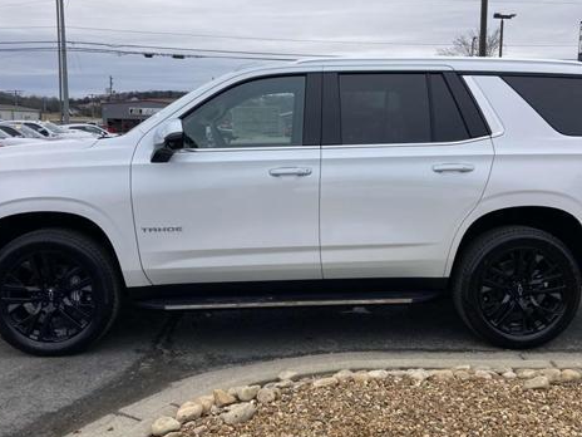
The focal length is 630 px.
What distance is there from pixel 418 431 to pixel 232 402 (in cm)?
106

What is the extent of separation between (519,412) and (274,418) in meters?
1.20

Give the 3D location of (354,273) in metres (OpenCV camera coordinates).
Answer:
(0.44, 0.37, 4.32)

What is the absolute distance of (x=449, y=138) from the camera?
14.1 feet

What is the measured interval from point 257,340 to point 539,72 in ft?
9.30

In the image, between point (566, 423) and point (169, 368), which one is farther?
point (169, 368)

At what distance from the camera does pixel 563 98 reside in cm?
441

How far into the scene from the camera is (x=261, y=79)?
14.3 ft

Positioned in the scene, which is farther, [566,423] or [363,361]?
[363,361]

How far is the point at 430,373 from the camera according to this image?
12.0 feet

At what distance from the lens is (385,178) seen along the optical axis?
4165 mm

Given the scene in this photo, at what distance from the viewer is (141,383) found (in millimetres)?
4055

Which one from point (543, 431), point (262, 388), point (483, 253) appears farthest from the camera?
point (483, 253)

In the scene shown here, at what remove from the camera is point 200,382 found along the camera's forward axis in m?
3.99

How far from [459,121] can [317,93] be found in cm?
100

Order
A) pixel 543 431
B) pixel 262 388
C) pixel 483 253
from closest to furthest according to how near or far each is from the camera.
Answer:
1. pixel 543 431
2. pixel 262 388
3. pixel 483 253

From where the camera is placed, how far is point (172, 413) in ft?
11.4

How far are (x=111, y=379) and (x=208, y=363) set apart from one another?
65cm

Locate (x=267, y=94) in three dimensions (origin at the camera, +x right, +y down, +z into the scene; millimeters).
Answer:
(-160, -856, 4342)

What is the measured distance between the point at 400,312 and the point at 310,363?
148cm

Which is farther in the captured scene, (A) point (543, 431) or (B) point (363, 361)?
(B) point (363, 361)

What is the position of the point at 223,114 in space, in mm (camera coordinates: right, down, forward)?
(-459, -710, 4307)

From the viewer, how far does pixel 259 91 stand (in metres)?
4.34
